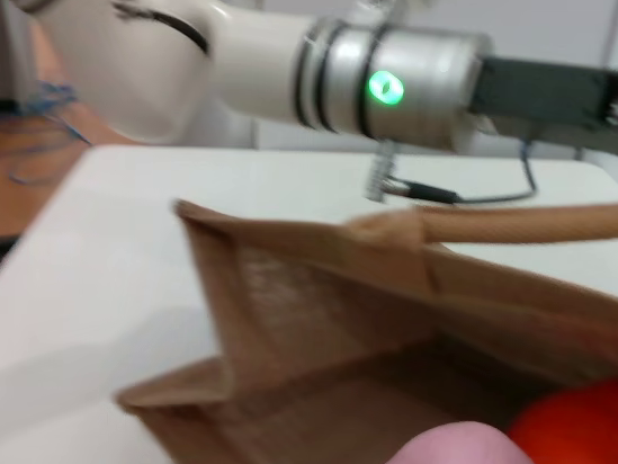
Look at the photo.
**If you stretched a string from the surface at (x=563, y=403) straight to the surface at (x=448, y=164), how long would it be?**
0.527 meters

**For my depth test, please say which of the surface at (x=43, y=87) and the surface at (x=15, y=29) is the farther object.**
The surface at (x=43, y=87)

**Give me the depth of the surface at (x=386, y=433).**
0.363 meters

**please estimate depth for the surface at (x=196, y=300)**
0.509 meters

